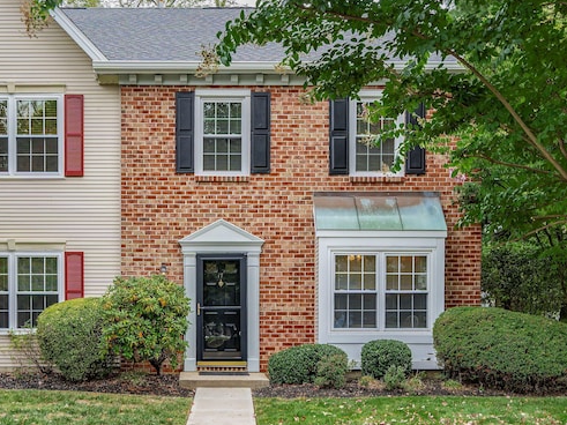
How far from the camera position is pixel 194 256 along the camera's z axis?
1365cm

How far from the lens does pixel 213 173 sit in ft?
45.1

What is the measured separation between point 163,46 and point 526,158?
872cm

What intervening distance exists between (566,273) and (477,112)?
452 inches

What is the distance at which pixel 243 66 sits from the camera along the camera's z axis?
1336 centimetres

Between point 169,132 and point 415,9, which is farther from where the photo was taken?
point 169,132

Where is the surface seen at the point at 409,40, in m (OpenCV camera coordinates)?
(1.02, -1.39, 6.28)

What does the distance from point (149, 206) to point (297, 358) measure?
378 cm

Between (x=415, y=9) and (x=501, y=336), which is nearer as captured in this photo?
(x=415, y=9)

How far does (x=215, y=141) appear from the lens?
13790 mm

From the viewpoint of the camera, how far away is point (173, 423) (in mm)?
9561

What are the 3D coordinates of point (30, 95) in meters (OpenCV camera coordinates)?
(-4.42, -2.05, 13.70)

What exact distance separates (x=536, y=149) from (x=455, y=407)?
176 inches

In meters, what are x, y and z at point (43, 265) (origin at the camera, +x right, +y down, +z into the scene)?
(-4.22, 0.92, 13.78)

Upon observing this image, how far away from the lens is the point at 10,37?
44.9 feet

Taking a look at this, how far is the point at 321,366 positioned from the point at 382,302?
198 cm

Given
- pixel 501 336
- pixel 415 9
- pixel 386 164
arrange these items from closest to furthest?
pixel 415 9 < pixel 501 336 < pixel 386 164

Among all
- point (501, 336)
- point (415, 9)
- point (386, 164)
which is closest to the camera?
point (415, 9)

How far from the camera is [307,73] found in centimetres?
710

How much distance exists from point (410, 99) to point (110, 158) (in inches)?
320

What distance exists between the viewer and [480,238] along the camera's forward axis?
548 inches

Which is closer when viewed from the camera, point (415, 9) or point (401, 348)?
point (415, 9)

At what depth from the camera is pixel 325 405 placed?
1044 cm
